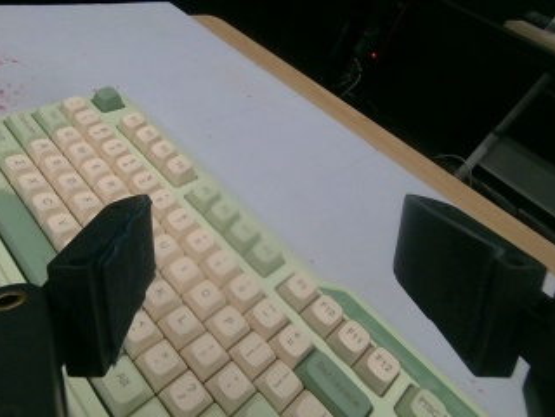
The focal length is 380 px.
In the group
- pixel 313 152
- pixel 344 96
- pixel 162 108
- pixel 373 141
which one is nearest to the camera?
pixel 162 108

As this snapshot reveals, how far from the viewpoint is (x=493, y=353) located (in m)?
0.076

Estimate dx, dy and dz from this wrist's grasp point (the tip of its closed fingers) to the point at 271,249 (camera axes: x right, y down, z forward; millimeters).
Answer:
(-3, 18, 111)

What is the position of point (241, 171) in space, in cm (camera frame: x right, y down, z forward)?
(-3.2, -3.3, 33.3)

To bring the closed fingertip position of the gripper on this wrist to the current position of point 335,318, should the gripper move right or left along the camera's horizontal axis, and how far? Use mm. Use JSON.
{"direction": "right", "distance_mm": 31}

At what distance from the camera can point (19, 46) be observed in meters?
0.355

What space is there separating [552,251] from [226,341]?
39.8 centimetres

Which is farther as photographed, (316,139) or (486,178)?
(486,178)

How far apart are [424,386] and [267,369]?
0.084 metres

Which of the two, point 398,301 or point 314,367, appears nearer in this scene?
point 314,367

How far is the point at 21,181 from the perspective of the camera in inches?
8.17

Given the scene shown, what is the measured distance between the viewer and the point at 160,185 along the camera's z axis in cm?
23.7

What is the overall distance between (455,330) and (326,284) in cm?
14.9

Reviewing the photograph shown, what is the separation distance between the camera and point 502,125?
4.771ft

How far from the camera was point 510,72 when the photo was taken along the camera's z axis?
1410 millimetres

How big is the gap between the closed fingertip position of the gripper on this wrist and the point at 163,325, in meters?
0.101

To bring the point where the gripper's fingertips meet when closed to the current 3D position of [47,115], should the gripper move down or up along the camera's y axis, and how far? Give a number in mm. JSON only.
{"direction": "up", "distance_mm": 72}

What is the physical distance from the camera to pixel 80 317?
0.212 feet

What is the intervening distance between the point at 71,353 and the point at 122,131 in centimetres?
23.2

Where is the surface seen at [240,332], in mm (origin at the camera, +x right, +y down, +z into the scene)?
(-19, 62, 189)

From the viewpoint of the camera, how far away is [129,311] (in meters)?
0.077

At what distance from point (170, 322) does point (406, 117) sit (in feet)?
5.659

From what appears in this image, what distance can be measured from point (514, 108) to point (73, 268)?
5.424ft

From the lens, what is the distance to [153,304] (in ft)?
0.603

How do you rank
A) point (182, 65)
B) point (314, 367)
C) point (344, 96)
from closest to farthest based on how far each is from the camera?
point (314, 367) < point (182, 65) < point (344, 96)

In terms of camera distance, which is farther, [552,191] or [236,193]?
[552,191]

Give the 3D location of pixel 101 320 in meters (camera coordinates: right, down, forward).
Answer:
(-0.032, 0.020, 0.065)
